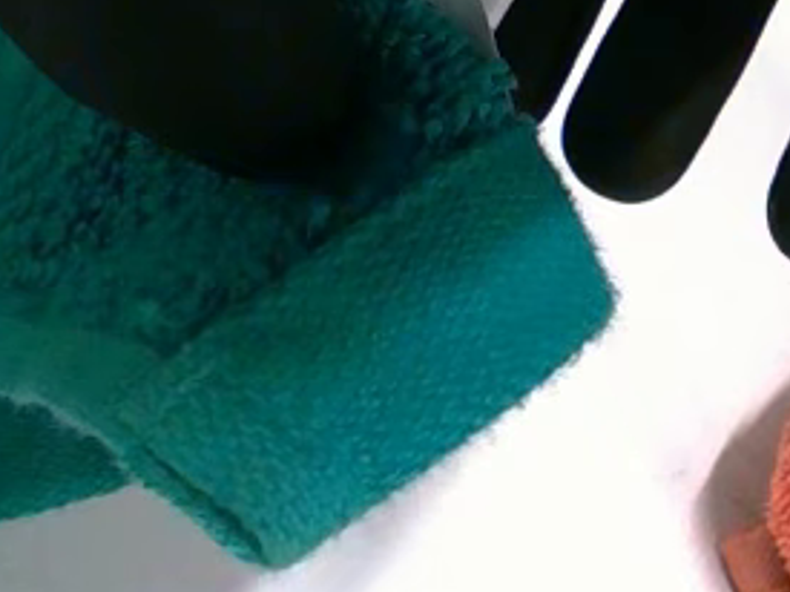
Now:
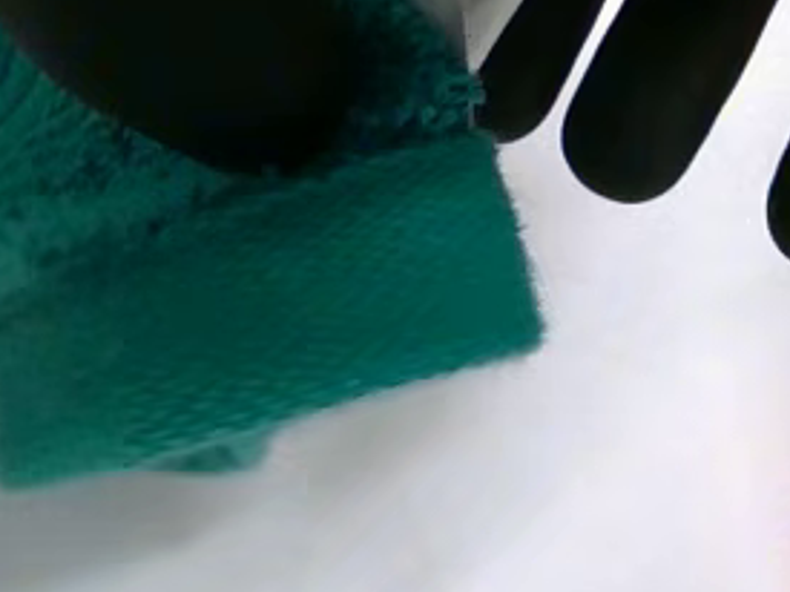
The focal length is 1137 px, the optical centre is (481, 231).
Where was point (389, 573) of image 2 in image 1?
out of view
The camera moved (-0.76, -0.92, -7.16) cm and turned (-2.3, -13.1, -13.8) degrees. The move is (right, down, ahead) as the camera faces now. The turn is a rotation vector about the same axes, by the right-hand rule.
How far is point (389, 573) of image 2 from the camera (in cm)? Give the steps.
Match in image 1: out of view, so can't triangulate
Depth ~ 23.7 cm
